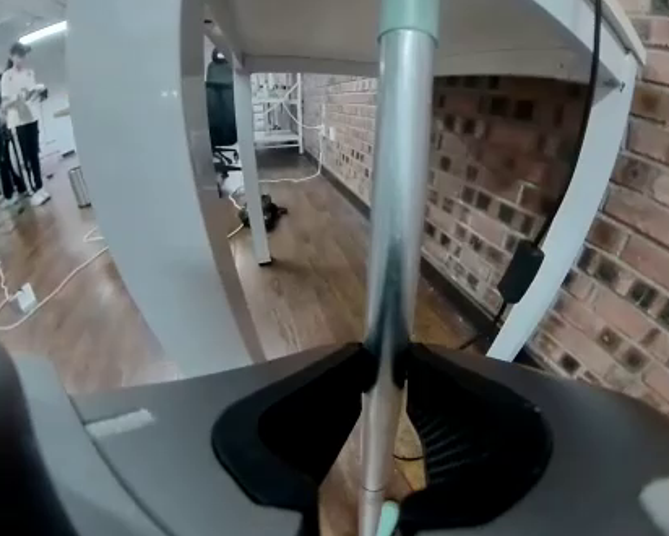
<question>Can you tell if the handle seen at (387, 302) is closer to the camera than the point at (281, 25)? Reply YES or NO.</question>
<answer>YES</answer>
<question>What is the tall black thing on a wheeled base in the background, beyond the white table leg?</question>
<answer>An office chair</answer>
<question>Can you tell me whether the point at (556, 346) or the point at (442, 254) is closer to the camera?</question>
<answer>the point at (556, 346)</answer>
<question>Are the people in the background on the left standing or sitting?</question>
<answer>They are standing.</answer>
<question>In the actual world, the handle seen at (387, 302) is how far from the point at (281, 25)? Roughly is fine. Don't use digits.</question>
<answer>four hundred forty-six millimetres</answer>
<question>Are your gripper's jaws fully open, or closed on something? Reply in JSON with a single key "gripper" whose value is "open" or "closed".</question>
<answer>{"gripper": "closed"}</answer>
